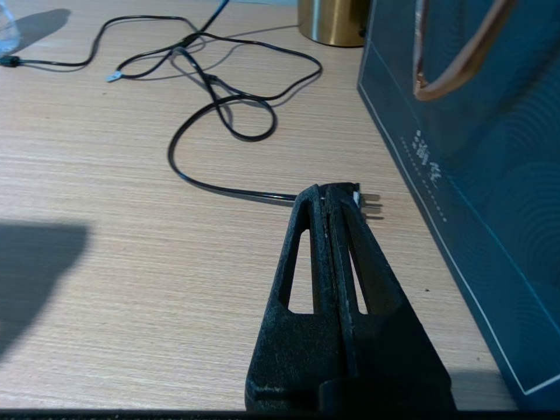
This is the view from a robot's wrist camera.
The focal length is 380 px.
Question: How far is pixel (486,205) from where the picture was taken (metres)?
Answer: 0.199 m

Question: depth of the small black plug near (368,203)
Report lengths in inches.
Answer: 11.3 in

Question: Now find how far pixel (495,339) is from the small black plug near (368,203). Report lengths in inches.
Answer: 4.8 in

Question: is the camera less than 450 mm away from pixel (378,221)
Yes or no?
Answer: Yes

